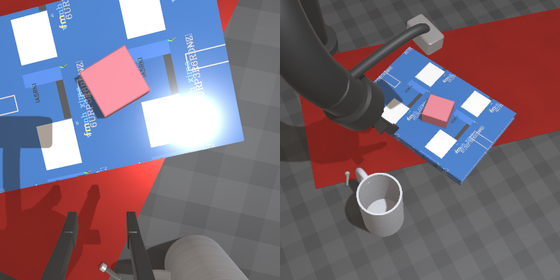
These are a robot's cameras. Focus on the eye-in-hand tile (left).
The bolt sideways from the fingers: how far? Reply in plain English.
The arm's lateral step to align the jaws with the bolt is 5 mm to the right.
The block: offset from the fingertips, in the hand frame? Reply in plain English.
My fingers reach the block once I move 8 mm to the right, 73 mm up and 85 mm forward.
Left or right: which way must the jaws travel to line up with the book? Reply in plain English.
In the photo, the book is found to the left of the gripper.
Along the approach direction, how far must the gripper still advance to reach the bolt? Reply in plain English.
The forward offset of the bolt from the gripper's fingertips along the tool axis is 38 mm.
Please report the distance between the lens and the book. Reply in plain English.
The distance from the camera to the book is 227 mm.
